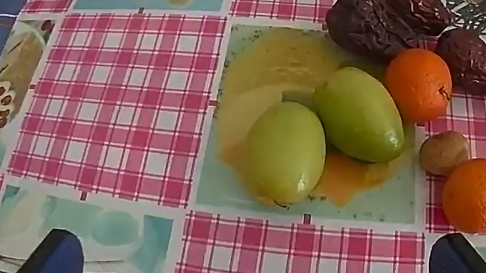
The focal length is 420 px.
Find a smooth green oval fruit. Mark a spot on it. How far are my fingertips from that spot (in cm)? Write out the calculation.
Where the fingertips would meet: at (251, 219), depth ≈ 13.1 cm
Smooth green oval fruit: at (285, 142), depth ≈ 18.2 cm
Forward = object depth - fingertip depth = 18.2 - 13.1 = 5.1 cm
Right of the fingertips ≈ 1.5 cm
Down from the fingertips ≈ -2.1 cm
Total distance = √(forward² + right² + down²) = √(5.1² + 1.5² + (-2.1)²) = 5.7 cm
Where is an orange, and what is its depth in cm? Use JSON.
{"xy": [417, 78], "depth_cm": 19.1}
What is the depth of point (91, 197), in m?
0.210
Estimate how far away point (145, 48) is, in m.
0.251
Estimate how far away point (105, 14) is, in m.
0.266
